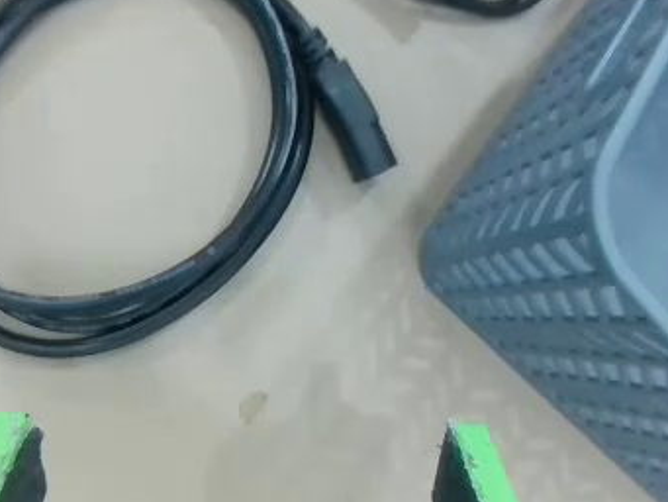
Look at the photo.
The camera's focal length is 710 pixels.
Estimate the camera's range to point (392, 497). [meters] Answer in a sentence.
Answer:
The z-distance from the camera to point (392, 497) is 0.228 meters.
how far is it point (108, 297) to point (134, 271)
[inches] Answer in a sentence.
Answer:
The real-world distance between point (108, 297) and point (134, 271) is approximately 0.8 inches.
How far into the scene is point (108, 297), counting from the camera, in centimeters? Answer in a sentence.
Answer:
The camera is separated from point (108, 297) by 19.4 centimeters.
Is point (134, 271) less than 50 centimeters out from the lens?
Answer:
Yes
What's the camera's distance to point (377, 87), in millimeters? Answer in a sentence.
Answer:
From where the picture was taken, point (377, 87) is about 237 millimeters away.
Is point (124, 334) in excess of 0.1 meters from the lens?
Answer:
Yes
